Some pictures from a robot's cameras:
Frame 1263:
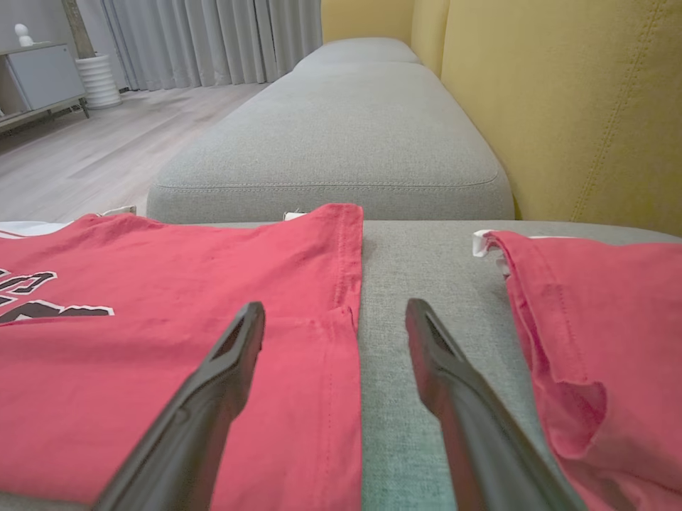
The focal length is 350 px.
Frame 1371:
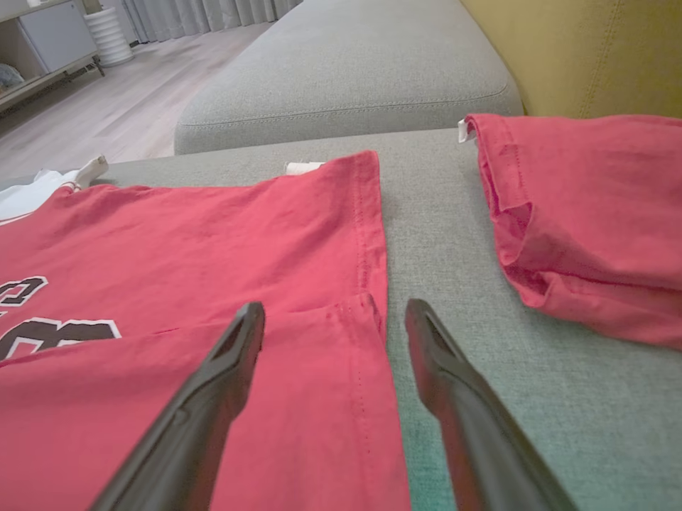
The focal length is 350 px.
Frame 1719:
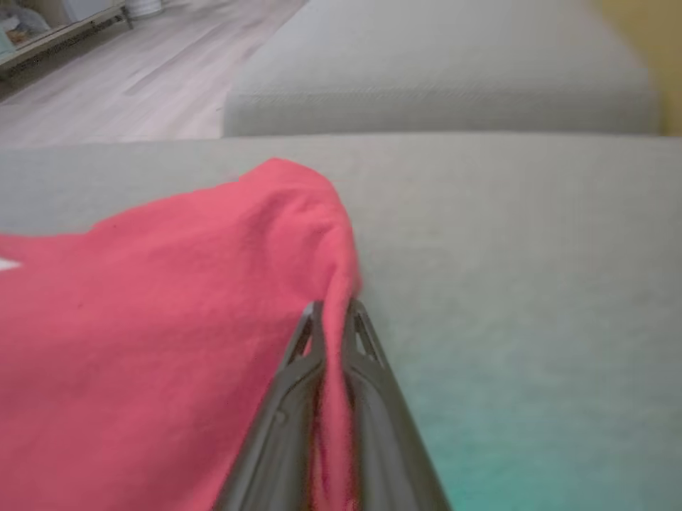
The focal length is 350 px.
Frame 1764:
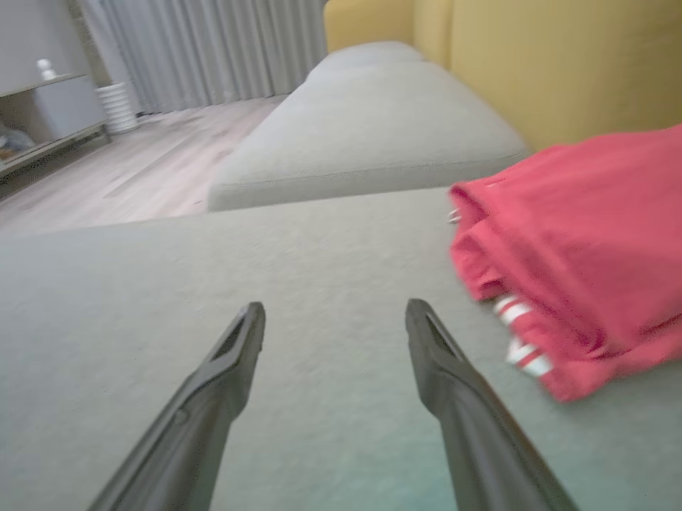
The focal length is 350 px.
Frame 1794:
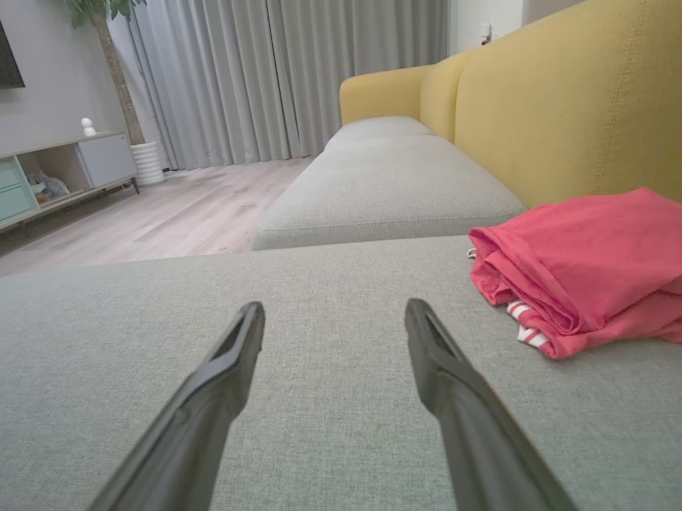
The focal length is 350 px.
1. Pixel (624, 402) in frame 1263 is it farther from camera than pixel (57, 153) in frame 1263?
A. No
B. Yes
A. No
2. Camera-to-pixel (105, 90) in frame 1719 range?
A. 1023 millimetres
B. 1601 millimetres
B. 1601 millimetres
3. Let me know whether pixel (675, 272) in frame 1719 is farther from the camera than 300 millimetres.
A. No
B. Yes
A. No
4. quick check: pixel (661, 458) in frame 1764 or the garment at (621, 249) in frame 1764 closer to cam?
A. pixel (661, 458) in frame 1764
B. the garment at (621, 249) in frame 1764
A. pixel (661, 458) in frame 1764
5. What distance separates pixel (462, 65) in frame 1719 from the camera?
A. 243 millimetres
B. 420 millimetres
B. 420 millimetres
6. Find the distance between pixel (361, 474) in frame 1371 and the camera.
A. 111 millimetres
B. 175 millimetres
A. 111 millimetres
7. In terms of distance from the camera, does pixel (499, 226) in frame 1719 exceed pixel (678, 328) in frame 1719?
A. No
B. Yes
B. Yes
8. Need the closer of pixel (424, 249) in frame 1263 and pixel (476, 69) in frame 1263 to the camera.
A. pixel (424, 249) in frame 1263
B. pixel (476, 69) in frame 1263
A. pixel (424, 249) in frame 1263
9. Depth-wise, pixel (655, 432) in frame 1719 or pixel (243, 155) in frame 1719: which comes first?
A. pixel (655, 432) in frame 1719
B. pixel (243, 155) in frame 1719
A. pixel (655, 432) in frame 1719
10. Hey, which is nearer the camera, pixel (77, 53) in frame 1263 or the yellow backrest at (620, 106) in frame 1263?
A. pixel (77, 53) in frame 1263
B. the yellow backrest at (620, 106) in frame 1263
B. the yellow backrest at (620, 106) in frame 1263
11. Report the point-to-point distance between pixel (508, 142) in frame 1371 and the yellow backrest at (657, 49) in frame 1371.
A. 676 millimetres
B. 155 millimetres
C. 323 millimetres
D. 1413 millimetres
C. 323 millimetres
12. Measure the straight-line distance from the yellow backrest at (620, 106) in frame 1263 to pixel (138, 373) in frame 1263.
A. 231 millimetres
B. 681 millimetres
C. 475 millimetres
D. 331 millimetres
C. 475 millimetres
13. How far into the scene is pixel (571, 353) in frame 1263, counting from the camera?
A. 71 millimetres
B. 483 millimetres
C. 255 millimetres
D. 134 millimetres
D. 134 millimetres
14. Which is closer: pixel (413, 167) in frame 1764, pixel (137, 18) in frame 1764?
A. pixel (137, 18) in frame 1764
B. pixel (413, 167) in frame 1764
B. pixel (413, 167) in frame 1764
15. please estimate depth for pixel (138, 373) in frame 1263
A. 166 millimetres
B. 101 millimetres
A. 166 millimetres
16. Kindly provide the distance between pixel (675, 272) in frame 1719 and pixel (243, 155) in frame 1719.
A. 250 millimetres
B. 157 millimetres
A. 250 millimetres
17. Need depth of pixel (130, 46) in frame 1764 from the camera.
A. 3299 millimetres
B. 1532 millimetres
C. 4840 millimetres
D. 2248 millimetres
A. 3299 millimetres
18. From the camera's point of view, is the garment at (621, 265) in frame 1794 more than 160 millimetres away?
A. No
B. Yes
B. Yes
